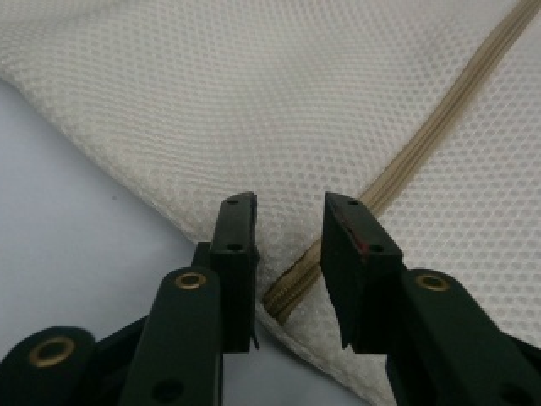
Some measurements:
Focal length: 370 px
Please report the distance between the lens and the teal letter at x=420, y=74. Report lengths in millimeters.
I can't answer that: there isn't a teal letter in the photo.
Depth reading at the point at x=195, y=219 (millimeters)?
roughly 126 mm
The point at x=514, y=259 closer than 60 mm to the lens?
no
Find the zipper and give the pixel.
x=437, y=127
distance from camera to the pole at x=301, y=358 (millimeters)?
I don't see any pole in this image.
